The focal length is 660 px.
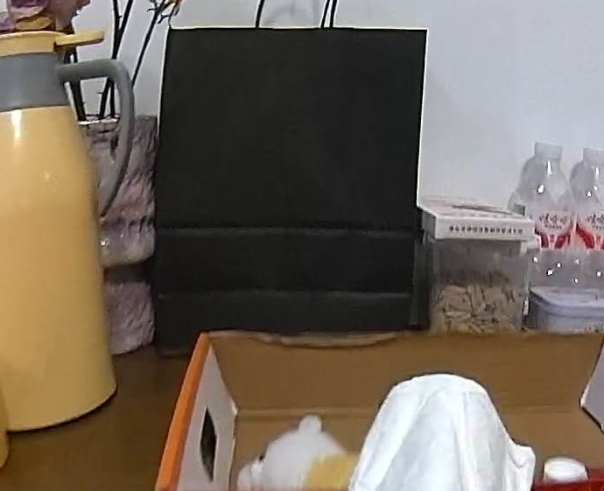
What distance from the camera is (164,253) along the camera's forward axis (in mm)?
643

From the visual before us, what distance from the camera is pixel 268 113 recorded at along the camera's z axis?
62.6 cm

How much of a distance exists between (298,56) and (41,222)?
0.288 metres

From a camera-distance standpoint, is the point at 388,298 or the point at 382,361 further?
the point at 388,298

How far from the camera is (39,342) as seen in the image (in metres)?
0.480

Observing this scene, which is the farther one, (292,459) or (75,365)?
(75,365)

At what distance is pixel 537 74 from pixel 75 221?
533 millimetres

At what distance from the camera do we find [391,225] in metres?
0.633

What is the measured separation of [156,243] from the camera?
25.29 inches

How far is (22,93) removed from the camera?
47.3cm

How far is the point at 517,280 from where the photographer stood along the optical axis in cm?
64.4

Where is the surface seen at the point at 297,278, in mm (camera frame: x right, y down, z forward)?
(-5, 33, 645)

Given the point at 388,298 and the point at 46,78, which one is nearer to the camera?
the point at 46,78

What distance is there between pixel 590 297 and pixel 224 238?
0.392 m

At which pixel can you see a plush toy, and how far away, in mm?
(295, 461), 333 mm

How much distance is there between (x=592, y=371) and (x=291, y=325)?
29.4 centimetres

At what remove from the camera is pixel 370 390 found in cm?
49.6

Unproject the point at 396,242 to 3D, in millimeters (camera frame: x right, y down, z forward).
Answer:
(92, -3, 635)
